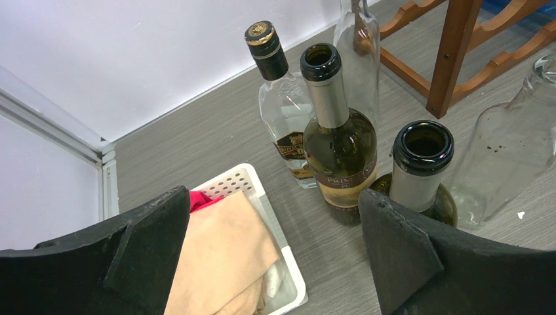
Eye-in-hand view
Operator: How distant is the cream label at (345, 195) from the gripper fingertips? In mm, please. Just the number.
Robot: 177
